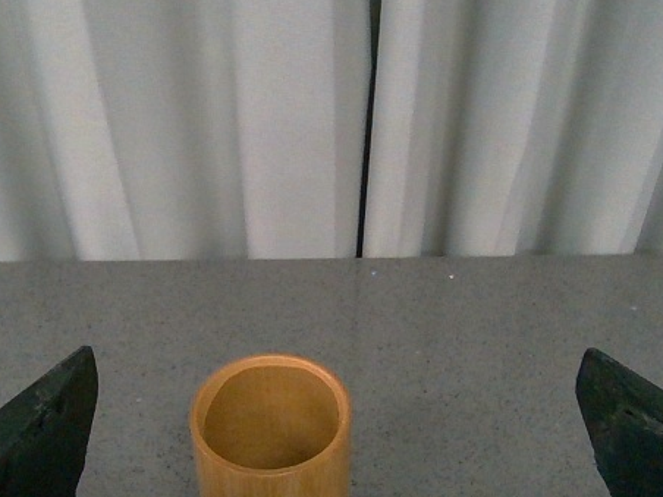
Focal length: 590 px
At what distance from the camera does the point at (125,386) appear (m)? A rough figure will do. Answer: 0.48
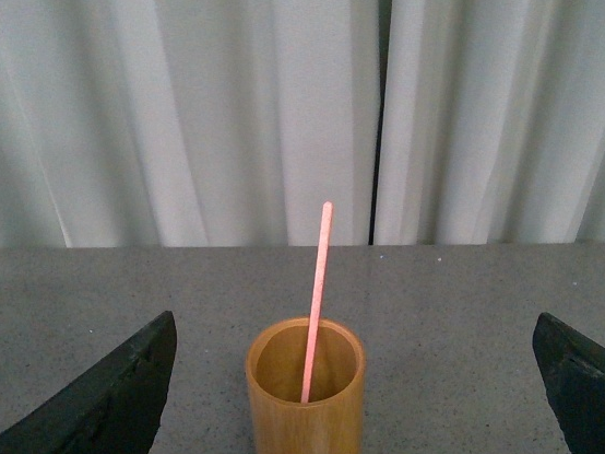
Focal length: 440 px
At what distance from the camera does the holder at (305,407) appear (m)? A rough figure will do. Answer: 0.26
